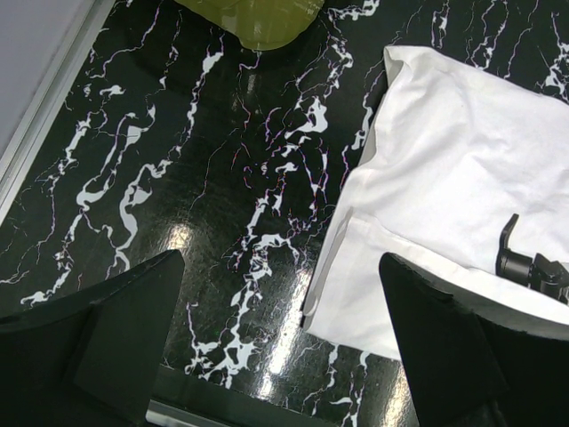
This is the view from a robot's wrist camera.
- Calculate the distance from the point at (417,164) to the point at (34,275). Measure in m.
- About 0.399 m.
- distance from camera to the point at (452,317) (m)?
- It's 0.087 m away.
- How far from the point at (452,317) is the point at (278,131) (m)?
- I'd say 0.304 m.
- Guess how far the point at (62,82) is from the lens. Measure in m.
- The point at (62,82) sits about 0.337 m away.
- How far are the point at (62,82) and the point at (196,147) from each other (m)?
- I'd say 0.143 m.
